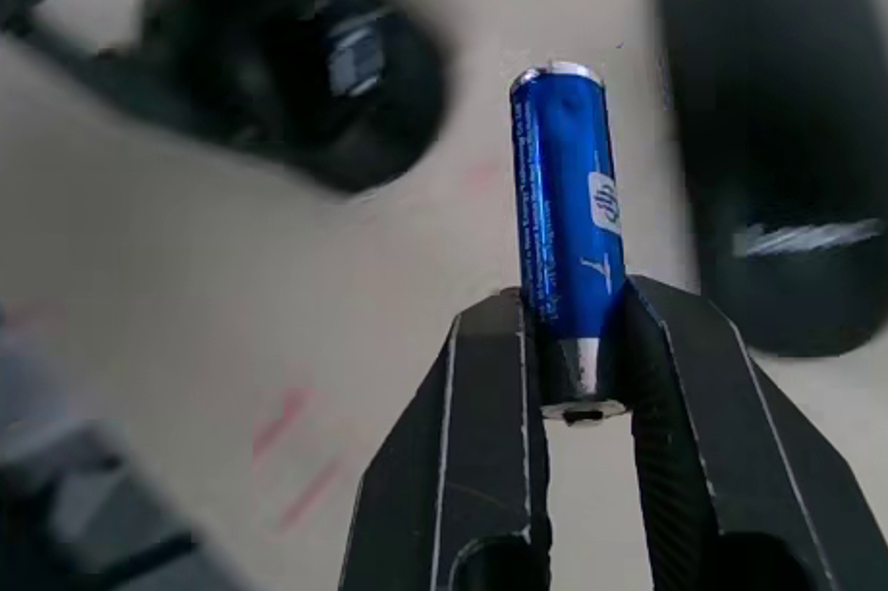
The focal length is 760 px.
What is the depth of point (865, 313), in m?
0.175
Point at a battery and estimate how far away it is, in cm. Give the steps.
Location: (570, 244)
Opposite edges: (520, 244), (621, 237)
Size in the image = √((621 − 520)² + (244 − 237)²) = 101 px
Physical size ≈ 1.3 cm
Depth = focal length × physical size / size in the image = 760 × 1.3 / 101 = 9.8 cm
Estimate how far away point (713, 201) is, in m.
0.190
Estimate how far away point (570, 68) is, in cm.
10.1
